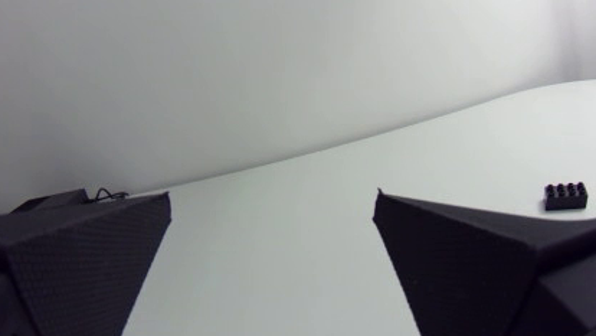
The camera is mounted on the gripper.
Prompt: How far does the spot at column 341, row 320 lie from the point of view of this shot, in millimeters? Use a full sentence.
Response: The picture puts the spot at column 341, row 320 at a depth of 297 millimetres.

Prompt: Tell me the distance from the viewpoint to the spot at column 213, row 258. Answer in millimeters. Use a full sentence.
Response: The spot at column 213, row 258 appears at a camera distance of 451 millimetres.

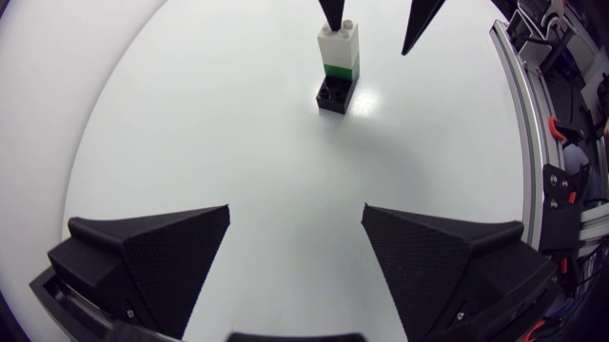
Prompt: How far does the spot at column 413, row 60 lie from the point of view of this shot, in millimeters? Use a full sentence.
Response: The picture puts the spot at column 413, row 60 at a depth of 233 millimetres.

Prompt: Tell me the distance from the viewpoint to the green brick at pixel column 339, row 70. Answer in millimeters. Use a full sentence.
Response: The green brick at pixel column 339, row 70 appears at a camera distance of 210 millimetres.

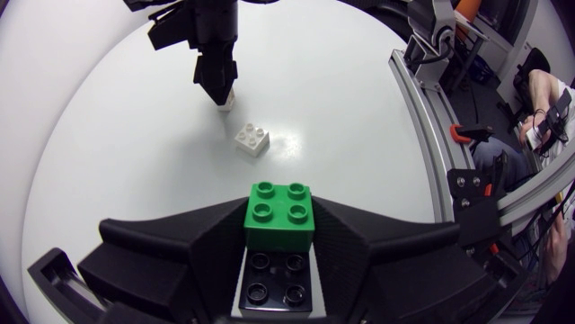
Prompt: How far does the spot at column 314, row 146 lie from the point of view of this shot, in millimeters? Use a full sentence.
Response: The picture puts the spot at column 314, row 146 at a depth of 261 millimetres.

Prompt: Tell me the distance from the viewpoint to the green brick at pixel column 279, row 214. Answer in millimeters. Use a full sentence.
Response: The green brick at pixel column 279, row 214 appears at a camera distance of 87 millimetres.

